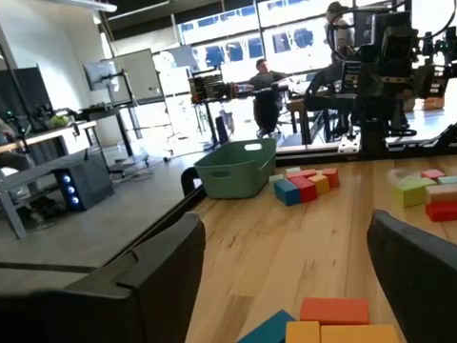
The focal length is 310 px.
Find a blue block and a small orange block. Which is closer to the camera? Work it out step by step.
Blue block: at (287, 191), depth ~ 56.2 cm
Small orange block: at (333, 311), depth ~ 28.3 cm
Compare the depths: 28.3 < 56.2
Closer: small orange block
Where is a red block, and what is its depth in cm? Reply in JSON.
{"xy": [441, 211], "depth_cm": 42.0}
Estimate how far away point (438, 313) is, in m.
0.071
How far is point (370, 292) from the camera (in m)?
0.329
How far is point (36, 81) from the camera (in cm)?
362.9
